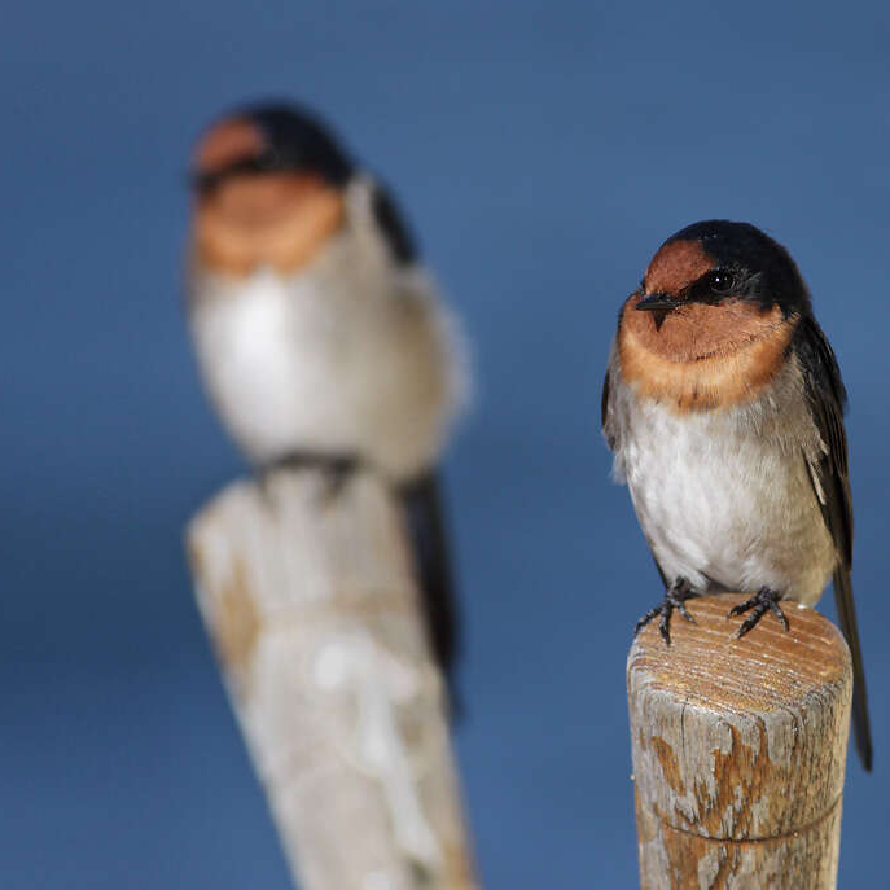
Question: The point at (825, 647) and the point at (311, 180): which of them is farther from the lens?
Answer: point at (311, 180)

Question: In this picture, how far from the camera is the bird at (321, 328) in mm? Digits only.
Answer: 463

Question: please estimate depth for the point at (306, 421)
In mm, please. Digits only.
Answer: 478

